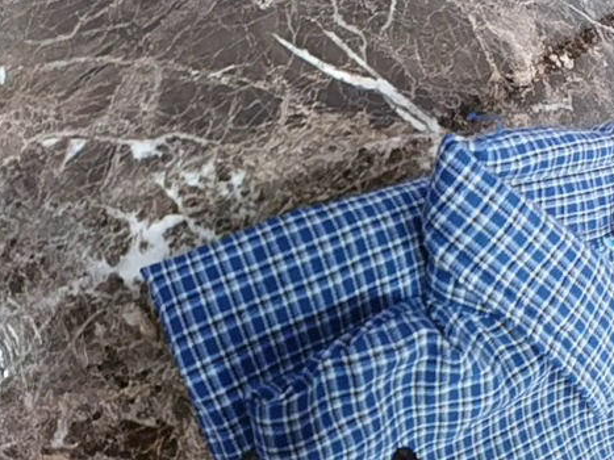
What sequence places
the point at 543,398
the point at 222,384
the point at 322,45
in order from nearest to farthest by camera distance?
the point at 222,384 < the point at 543,398 < the point at 322,45

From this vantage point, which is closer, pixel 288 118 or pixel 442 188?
pixel 442 188

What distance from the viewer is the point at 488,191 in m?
0.121

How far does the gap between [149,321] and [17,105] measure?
0.084 m

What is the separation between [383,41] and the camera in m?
0.183

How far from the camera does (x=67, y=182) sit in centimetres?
12.7

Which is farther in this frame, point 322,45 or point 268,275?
point 322,45

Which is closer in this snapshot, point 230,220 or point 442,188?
point 442,188

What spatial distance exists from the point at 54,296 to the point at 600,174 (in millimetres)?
192

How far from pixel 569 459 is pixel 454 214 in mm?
109

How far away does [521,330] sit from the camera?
12.3 centimetres

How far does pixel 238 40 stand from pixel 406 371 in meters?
0.129

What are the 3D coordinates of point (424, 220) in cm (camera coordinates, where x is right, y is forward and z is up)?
(3.5, 13.1, 0.3)

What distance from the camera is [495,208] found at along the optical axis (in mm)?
121

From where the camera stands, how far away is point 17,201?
120mm

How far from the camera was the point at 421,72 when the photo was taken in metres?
0.187

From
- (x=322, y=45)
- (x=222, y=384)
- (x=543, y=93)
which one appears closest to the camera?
(x=222, y=384)

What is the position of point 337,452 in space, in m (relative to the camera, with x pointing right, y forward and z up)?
(0.008, 0.112, -0.060)

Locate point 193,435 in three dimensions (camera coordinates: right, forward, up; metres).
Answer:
(-0.035, 0.125, -0.063)

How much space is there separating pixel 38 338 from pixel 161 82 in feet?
0.302

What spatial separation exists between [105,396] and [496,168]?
13.5 centimetres

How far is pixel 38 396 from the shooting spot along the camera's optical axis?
11.1 centimetres

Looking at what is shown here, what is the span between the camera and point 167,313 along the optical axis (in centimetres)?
11.8
